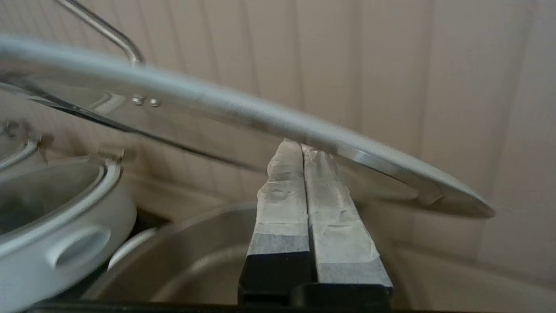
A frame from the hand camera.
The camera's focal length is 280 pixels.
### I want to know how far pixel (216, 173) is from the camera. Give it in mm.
545

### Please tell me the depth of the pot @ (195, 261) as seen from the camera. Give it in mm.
379

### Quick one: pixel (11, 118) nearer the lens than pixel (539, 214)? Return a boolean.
False

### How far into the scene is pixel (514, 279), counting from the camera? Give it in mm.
326

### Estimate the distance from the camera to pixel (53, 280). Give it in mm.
409

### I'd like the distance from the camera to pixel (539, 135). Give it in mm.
258

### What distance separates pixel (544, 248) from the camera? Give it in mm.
296

